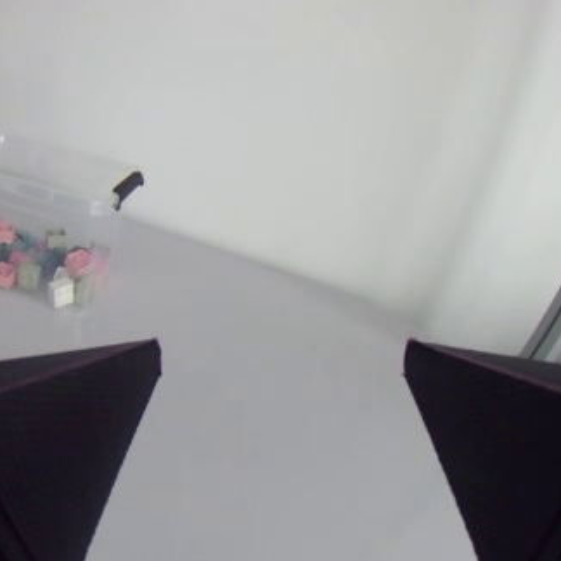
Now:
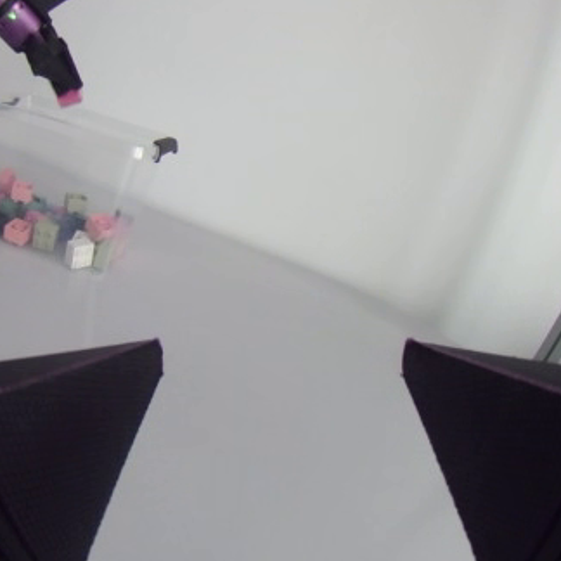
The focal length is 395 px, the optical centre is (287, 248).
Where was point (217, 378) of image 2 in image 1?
[188, 408]
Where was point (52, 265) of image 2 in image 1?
[37, 305]
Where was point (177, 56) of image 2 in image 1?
[148, 68]
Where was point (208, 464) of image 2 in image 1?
[175, 493]
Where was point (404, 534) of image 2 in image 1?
[349, 553]
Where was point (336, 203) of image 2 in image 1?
[315, 207]
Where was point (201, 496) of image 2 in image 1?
[168, 522]
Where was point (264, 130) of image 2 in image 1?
[239, 138]
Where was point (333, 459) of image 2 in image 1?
[290, 483]
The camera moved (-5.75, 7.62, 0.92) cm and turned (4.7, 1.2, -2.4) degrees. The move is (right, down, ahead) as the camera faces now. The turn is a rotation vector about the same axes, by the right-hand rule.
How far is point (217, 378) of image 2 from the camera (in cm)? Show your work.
In image 1: (188, 408)
Lens distortion: too large to triangulate
Depth by eye: about 38.0 cm
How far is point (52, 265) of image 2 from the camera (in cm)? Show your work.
In image 1: (37, 305)
Lens distortion: too large to triangulate
Depth by eye: about 43.6 cm
